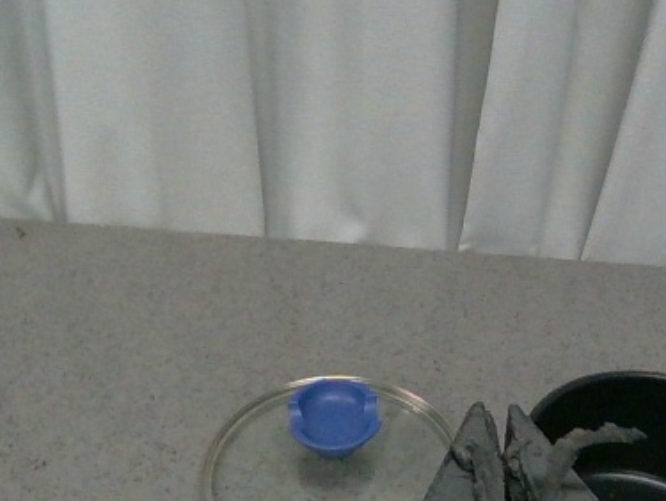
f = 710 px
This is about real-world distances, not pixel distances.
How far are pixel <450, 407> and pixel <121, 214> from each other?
About 412 millimeters, straight-line.
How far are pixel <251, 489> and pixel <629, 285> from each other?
About 414 millimeters, straight-line.
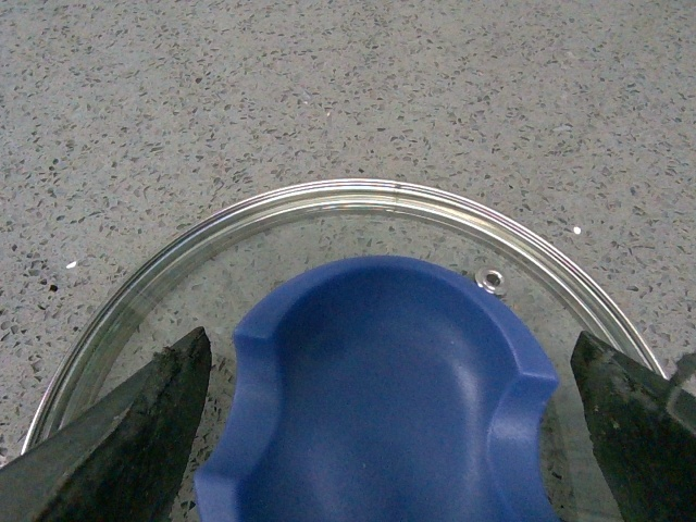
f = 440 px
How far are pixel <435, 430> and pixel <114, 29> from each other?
About 216 millimeters, straight-line.
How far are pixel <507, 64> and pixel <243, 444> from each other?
About 193 millimeters, straight-line.
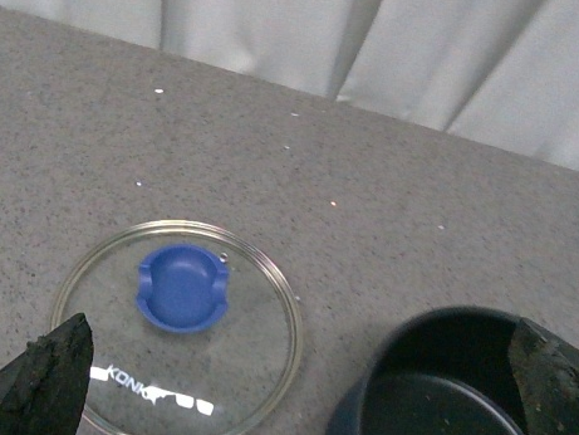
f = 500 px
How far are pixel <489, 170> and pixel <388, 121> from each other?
About 115 millimeters, straight-line.
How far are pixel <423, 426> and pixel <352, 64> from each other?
About 348 millimeters, straight-line.
